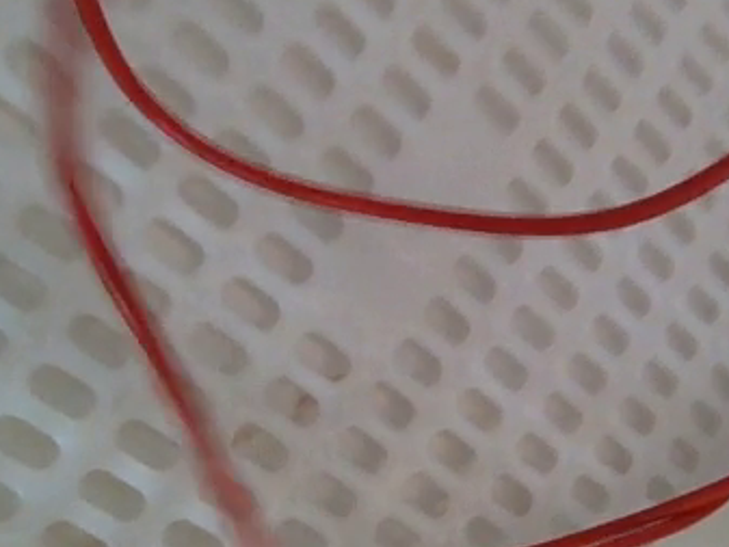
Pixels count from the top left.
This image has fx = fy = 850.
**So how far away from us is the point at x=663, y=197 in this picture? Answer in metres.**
Roughly 0.171m.

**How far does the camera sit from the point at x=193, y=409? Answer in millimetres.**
Its depth is about 139mm.

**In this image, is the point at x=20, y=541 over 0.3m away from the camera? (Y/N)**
N.

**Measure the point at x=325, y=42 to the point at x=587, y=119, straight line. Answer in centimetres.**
Approximately 5.4cm.

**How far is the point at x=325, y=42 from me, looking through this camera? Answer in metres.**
The depth is 0.147m.

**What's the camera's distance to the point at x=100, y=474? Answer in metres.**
Estimated at 0.134m.

